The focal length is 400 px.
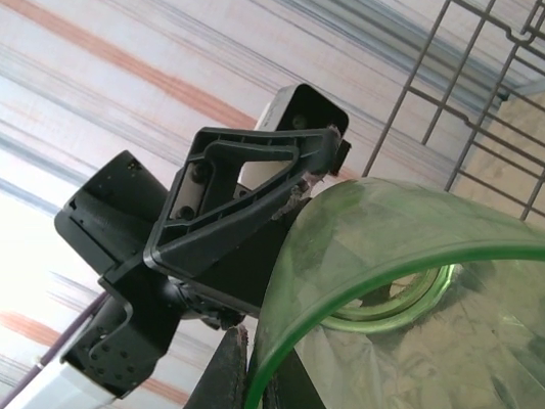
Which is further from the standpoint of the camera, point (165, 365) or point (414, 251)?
point (165, 365)

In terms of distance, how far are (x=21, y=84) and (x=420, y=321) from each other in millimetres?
766

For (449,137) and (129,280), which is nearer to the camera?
(129,280)

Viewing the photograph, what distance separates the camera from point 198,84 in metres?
0.711

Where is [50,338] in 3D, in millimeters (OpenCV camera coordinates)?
(-421, 255, 733)

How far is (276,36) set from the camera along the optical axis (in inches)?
28.04

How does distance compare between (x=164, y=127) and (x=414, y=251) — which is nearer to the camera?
(x=414, y=251)

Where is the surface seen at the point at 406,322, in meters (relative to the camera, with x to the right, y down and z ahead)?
(0.051, 0.045, 0.155)

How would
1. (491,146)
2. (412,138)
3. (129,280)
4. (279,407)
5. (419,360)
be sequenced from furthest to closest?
1. (412,138)
2. (491,146)
3. (129,280)
4. (419,360)
5. (279,407)

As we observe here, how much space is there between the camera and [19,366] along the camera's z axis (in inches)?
28.86

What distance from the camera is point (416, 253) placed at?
0.070 m

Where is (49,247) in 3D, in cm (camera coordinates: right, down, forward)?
(-40.9, 8.0, 71.4)

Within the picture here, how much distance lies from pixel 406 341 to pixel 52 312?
0.754 m

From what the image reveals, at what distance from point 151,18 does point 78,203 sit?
547mm

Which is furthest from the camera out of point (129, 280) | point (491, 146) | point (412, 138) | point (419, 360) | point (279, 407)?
point (412, 138)

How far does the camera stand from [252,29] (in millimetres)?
708

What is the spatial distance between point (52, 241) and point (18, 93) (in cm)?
26.8

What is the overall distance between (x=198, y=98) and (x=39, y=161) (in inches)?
12.06

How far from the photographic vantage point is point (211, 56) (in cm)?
70.7

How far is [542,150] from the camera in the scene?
544 millimetres

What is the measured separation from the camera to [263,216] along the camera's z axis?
0.477ft

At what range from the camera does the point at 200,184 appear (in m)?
0.176

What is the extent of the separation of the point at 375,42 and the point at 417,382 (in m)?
0.687
